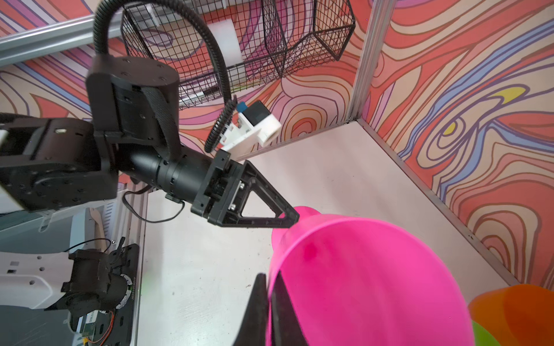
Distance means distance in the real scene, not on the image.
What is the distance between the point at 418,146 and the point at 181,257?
65.4 cm

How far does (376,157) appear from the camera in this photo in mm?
562

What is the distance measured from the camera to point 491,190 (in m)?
0.383

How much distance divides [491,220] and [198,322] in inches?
24.53

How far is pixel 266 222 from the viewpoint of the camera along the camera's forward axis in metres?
0.197

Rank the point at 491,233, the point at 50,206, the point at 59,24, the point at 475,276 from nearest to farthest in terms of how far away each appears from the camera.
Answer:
1. the point at 50,206
2. the point at 59,24
3. the point at 475,276
4. the point at 491,233

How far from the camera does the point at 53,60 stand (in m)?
0.365

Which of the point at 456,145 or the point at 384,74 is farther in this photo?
the point at 384,74

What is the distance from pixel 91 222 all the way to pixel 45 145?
0.469 m

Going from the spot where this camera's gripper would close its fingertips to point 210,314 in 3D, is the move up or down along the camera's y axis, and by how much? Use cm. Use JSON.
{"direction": "down", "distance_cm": 21.7}

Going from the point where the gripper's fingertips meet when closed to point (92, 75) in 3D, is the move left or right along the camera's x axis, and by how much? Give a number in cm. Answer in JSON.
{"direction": "left", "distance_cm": 12.3}

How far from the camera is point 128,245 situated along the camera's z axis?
48.9 cm

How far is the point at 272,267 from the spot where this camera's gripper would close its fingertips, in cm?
1.0

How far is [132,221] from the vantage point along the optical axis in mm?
536

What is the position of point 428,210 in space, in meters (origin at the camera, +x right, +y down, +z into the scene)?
(0.387, 0.084, 0.458)

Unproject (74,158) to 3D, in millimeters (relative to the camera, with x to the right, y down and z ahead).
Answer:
(-156, -11, 158)

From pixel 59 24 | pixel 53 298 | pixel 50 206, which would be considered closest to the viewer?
pixel 50 206

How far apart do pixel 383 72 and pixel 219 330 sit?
0.714 m

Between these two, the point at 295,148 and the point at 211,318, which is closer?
the point at 211,318

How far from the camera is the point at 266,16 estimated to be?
1.319 feet

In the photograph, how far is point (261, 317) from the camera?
6.6 cm

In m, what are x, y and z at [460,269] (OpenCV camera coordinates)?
(0.388, 0.179, 0.384)

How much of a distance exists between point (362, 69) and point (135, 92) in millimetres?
620

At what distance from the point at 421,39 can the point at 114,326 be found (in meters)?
0.861

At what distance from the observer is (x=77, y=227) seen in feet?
1.554

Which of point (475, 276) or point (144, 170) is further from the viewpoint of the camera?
point (475, 276)

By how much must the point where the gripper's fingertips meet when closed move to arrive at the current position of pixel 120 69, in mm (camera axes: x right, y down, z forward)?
(-112, -126, 57)
